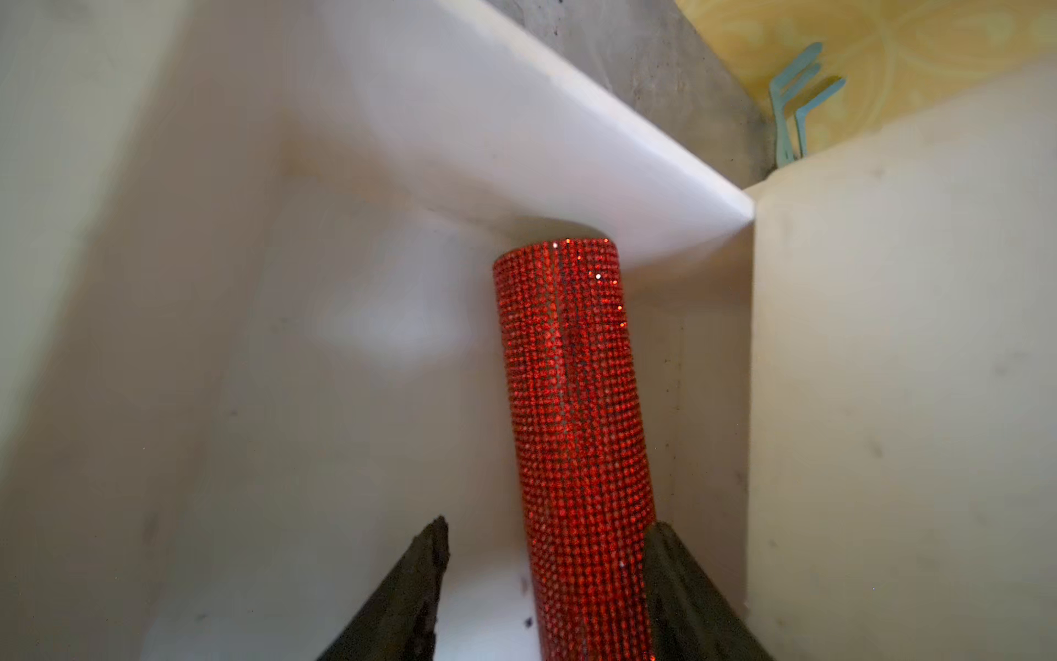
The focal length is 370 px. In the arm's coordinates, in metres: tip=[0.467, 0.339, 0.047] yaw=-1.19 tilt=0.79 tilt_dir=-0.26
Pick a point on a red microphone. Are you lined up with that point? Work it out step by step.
Red microphone: pixel (577, 428)
Where the gripper would land if lowered vertically: (479, 502)
Error right in the picture ≈ 0.009 m
Error up in the picture ≈ 0.026 m
Picture right, in the arm's axes = (cos(yaw), sin(yaw)) = (cos(-1.19), sin(-1.19)) = (0.372, -0.928)
Picture up, in the arm's axes = (-sin(yaw), cos(yaw)) = (0.928, 0.372)
Move = error right · picture right + error up · picture up = 0.009 · (0.372, -0.928) + 0.026 · (0.928, 0.372) = (0.027, 0.001) m
New position = tip + move = (0.467, 0.339) + (0.027, 0.001) = (0.494, 0.340) m
Length of the move = √(0.027² + 0.001²) = 0.027 m
Lined up (within 0.02 m)? 0.027 ≥ 0.02, so no
